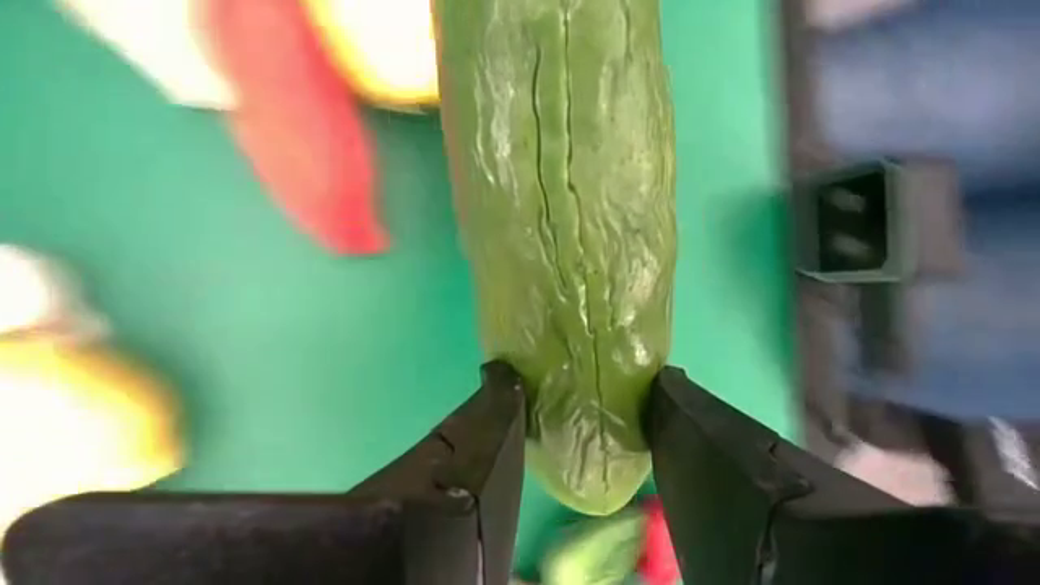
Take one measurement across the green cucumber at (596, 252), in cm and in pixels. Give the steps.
Actual size ≈ 3.9 cm
Edge pixels: (470, 260), (674, 248)
Size in pixels = √((674 - 470)² + (260 - 248)²) = 204 px
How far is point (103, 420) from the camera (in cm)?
15.1
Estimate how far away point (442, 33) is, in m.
0.094
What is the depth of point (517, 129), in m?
0.091
